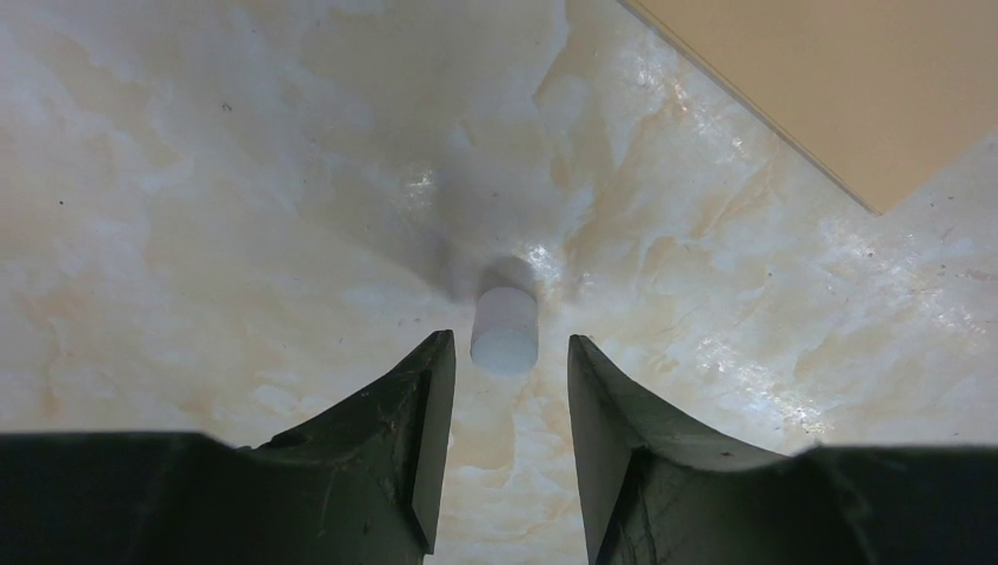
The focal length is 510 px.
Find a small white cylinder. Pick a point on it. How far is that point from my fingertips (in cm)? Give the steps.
Where the fingertips would meet: at (507, 348), depth ≈ 14.9 cm
Small white cylinder: at (504, 332), depth ≈ 14.1 cm
Forward = object depth − fingertip depth = 14.1 − 14.9 = -0.8 cm
Right of the fingertips ≈ -0.1 cm
Down from the fingertips ≈ -0.6 cm
Straight-line distance = √(forward² + right² + down²) = √((-0.8)² + (-0.1)² + (-0.6)²) = 1.0 cm
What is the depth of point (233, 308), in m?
0.167
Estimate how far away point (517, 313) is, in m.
0.148
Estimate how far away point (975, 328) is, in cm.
15.9
